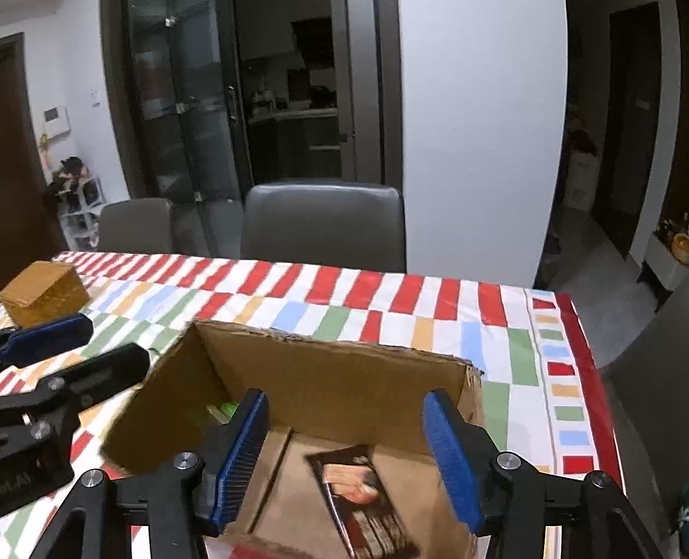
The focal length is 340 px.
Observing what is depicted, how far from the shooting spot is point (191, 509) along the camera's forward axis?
0.06 metres

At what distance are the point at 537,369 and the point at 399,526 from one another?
0.893 feet

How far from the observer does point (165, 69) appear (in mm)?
1330

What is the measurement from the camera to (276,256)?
0.75m

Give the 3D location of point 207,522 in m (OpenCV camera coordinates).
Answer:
(-0.031, 0.054, 0.057)

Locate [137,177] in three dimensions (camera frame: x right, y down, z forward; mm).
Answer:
(-1227, -628, 1681)

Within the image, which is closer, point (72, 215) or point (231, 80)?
point (231, 80)

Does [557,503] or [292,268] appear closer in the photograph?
[557,503]

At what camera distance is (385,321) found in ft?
1.59

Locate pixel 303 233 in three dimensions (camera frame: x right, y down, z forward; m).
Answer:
(-0.088, -0.101, 0.727)

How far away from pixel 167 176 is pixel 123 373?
1.96 meters

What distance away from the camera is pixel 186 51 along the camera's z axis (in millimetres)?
1255

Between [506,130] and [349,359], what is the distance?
3.715 ft

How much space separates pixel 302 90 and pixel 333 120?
0.61 meters

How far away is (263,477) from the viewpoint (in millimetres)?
282

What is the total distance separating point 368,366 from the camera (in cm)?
24.1

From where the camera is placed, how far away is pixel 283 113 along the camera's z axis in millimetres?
3138

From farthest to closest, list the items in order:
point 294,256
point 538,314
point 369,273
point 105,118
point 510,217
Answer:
point 105,118 → point 510,217 → point 294,256 → point 369,273 → point 538,314

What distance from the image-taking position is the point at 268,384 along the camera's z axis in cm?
29.1

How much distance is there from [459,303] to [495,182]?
840 mm

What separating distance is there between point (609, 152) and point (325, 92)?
2865 mm

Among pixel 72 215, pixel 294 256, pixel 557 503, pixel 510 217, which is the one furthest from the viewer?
pixel 72 215

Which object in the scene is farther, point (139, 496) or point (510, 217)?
point (510, 217)
